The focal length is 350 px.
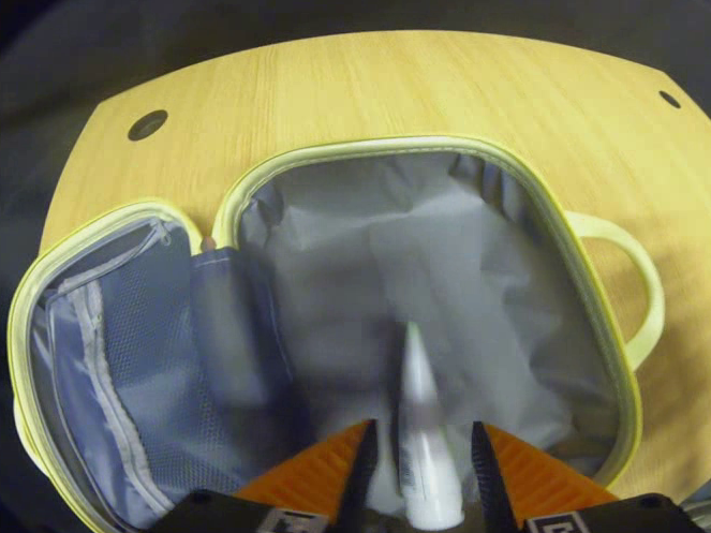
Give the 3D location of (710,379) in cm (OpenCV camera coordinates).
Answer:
(39.0, 14.3, 20.7)

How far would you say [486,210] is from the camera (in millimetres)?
272

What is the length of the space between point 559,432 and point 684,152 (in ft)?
1.741

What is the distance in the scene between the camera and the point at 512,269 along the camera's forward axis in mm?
255

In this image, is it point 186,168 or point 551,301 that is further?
point 186,168

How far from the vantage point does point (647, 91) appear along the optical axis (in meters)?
0.380

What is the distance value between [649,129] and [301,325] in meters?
0.566

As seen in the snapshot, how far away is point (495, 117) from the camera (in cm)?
33.3

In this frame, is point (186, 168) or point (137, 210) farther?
point (186, 168)

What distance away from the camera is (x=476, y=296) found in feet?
0.839

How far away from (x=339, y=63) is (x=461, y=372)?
421 mm

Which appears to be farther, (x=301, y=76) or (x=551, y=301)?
(x=301, y=76)

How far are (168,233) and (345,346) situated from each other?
16.1cm

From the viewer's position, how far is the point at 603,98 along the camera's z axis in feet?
1.177

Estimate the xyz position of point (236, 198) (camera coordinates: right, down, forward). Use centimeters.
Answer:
(-8.0, -5.0, 21.6)

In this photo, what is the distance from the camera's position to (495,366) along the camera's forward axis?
0.765ft

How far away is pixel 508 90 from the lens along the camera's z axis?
13.86 inches

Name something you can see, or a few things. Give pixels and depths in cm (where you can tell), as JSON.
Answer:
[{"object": "white tube", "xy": [419, 440], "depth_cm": 16.1}, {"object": "mesh pocket", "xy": [119, 364]}, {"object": "suitcase", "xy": [430, 247], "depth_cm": 27.1}, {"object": "wooden table", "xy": [409, 86], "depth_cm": 35.1}]
